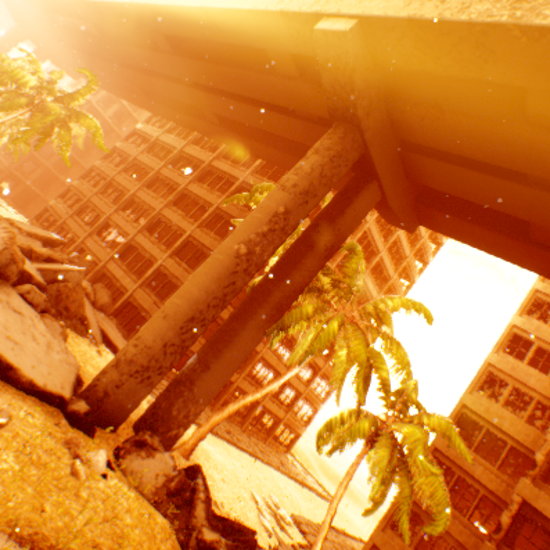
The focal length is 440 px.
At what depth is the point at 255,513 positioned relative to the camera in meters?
22.8

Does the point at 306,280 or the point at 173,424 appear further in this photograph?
the point at 306,280

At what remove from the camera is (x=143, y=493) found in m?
12.8

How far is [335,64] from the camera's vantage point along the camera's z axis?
14.9 metres

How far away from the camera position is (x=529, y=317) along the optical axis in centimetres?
2839

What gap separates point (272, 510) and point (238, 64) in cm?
2428

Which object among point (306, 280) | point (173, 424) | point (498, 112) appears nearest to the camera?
point (498, 112)

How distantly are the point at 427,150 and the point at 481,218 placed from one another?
13.4 ft

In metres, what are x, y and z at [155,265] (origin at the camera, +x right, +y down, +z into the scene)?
(-8.88, -0.97, 33.79)

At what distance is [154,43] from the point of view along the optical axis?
29.1 meters

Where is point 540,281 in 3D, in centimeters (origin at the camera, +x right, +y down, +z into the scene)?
(1758, 30, 2903)

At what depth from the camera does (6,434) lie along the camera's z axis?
31.8 feet

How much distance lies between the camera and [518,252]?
1842 centimetres

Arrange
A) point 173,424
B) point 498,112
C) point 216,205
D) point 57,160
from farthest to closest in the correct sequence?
point 57,160, point 216,205, point 173,424, point 498,112

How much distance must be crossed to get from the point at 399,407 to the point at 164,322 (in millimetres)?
8740

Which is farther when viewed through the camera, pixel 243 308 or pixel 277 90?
pixel 277 90

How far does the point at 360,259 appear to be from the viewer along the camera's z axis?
17.8 metres

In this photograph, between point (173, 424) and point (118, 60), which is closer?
point (173, 424)

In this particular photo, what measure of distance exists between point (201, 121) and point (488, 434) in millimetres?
30008

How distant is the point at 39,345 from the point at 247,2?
50.8ft

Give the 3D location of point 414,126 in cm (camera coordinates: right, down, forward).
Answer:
(541, -577, 1628)

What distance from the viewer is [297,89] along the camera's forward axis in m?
19.9

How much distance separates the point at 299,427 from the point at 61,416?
125 ft
